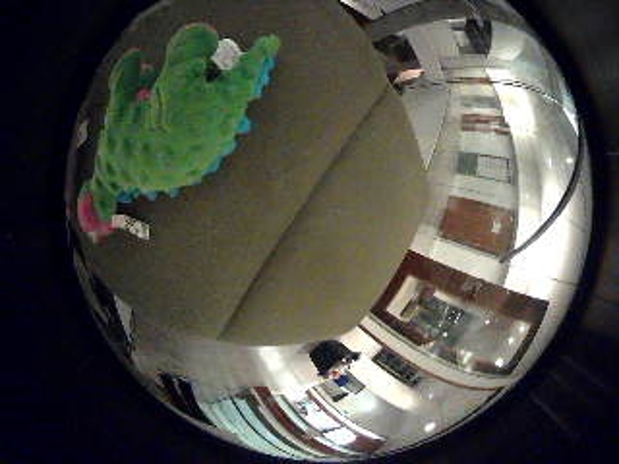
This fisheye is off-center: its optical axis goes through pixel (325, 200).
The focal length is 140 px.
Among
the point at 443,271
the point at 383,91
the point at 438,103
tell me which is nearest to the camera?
the point at 383,91

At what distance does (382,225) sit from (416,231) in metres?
0.344

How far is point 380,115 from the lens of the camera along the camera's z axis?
274mm

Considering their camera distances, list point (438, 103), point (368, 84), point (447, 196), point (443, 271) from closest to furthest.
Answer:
point (368, 84) → point (443, 271) → point (447, 196) → point (438, 103)

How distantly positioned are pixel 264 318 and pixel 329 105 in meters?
0.395

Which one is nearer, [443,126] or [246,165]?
[246,165]

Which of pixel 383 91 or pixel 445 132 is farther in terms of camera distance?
pixel 445 132

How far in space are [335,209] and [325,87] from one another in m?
0.201

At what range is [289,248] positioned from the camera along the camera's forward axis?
213 millimetres

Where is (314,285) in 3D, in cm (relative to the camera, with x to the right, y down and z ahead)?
(-2.7, 17.9, 26.5)

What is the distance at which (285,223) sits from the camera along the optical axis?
0.204 meters

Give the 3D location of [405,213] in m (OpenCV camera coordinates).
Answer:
(0.258, 0.056, 0.446)

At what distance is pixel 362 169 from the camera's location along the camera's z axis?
274mm

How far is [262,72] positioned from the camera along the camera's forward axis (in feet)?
0.296

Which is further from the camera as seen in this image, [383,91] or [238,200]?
[383,91]

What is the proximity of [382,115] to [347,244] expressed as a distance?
290 millimetres

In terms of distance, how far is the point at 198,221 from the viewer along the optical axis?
5.16 inches

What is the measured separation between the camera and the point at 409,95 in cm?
332.0

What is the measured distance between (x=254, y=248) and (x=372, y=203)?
0.250 m

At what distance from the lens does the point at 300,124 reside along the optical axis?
183 millimetres

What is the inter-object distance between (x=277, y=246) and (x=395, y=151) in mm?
337

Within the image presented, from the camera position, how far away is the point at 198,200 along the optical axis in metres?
0.128

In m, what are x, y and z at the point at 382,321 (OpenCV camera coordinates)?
(0.497, 1.147, 1.008)
